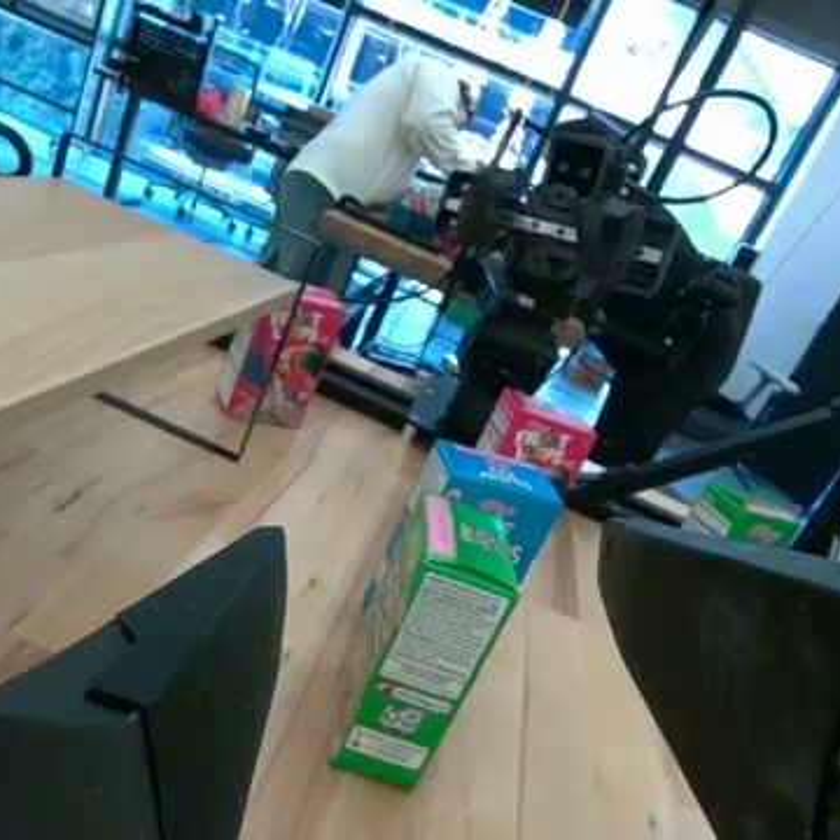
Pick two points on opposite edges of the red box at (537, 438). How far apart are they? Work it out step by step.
True size ≈ 8.5 cm
Endpoints: (490, 416), (585, 461)
Size in pixels = √((585 − 490)² + (461 − 416)²) = 105 px
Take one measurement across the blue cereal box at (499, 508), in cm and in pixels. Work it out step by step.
True size ≈ 8.0 cm
Endpoints: (425, 468), (546, 534)
Size in pixels = √((546 − 425)² + (534 − 468)²) = 138 px
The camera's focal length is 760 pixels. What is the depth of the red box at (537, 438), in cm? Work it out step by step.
Distance = focal length × true size ÷ size in pixels = 760 × 8.5 ÷ 105 = 61.5 cm
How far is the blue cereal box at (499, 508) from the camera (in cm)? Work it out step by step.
Distance = focal length × true size ÷ size in pixels = 760 × 8.0 ÷ 138 = 44.1 cm
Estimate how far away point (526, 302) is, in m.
0.727
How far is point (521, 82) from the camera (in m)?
3.632
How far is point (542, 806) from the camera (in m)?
0.386
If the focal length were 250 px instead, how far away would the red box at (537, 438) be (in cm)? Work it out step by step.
Distance = focal length × true size ÷ size in pixels = 250 × 8.5 ÷ 105 = 20.2 cm
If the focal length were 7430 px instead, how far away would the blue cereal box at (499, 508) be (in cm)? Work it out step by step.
Distance = focal length × true size ÷ size in pixels = 7430 × 8.0 ÷ 138 = 430.7 cm
